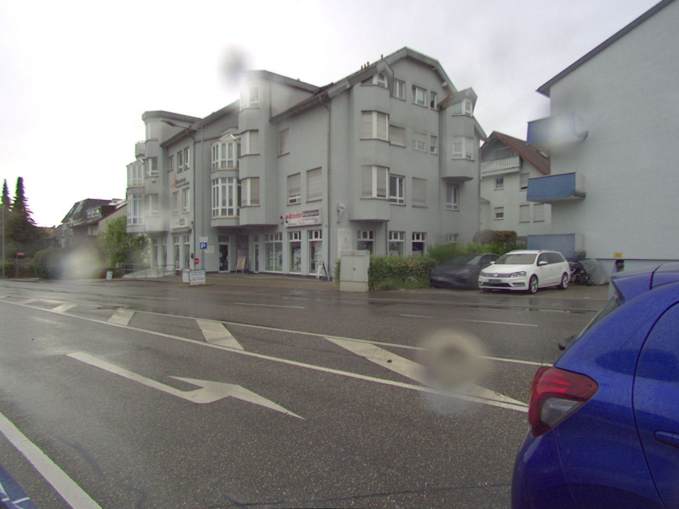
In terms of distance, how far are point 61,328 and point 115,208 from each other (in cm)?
5672

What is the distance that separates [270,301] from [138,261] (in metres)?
30.7

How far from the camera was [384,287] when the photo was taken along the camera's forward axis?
1630 cm

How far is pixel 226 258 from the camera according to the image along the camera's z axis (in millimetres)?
29085

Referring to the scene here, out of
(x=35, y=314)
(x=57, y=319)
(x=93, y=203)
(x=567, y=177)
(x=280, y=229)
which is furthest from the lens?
(x=93, y=203)

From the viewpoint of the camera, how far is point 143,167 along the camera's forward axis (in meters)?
33.3

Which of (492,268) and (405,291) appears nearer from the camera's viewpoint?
(492,268)

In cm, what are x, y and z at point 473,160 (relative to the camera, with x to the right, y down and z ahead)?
(936, -635, 3002)

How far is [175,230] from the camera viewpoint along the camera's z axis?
3105cm

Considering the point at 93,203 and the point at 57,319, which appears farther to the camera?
the point at 93,203

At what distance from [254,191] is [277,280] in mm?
5544

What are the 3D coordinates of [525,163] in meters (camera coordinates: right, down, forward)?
(16.45, -7.85, 38.21)

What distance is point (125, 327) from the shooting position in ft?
29.9

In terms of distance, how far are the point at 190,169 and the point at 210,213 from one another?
128 inches

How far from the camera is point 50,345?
7306 mm

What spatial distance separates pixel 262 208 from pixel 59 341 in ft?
58.6

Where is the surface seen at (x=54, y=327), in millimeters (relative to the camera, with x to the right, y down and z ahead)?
(-6458, 1612, 9347)

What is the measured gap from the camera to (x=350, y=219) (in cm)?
2238

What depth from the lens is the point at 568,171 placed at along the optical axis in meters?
20.3

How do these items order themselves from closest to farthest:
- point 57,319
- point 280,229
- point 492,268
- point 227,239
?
point 57,319
point 492,268
point 280,229
point 227,239

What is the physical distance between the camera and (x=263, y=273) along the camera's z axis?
89.6 ft

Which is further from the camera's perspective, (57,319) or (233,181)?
(233,181)

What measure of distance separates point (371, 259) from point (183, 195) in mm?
18644
